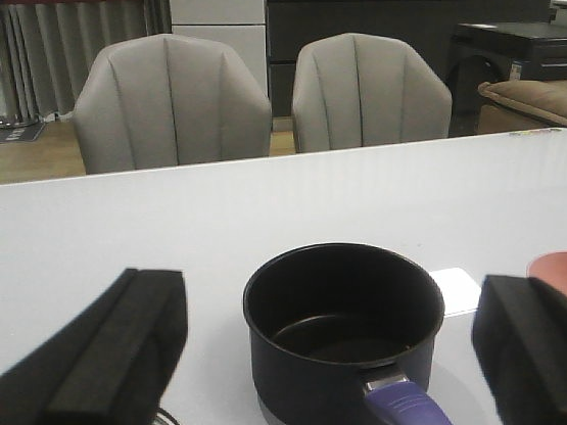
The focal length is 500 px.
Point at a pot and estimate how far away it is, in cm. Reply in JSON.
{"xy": [343, 317], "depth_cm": 52.1}
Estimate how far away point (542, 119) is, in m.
1.701
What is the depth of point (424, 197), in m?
0.815
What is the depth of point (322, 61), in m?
1.413
